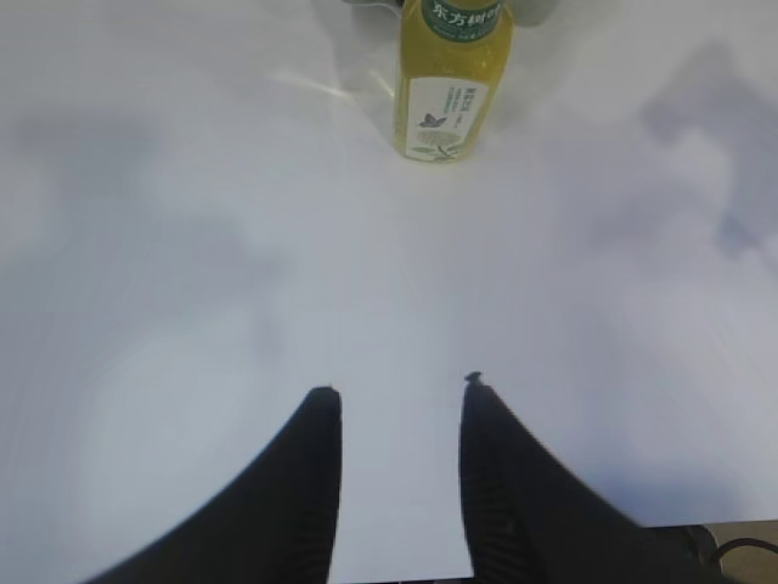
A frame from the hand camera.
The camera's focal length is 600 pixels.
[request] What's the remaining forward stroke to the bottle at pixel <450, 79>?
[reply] 0.241 m ahead.
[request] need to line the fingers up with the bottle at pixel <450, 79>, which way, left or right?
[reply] Confirmed: right.
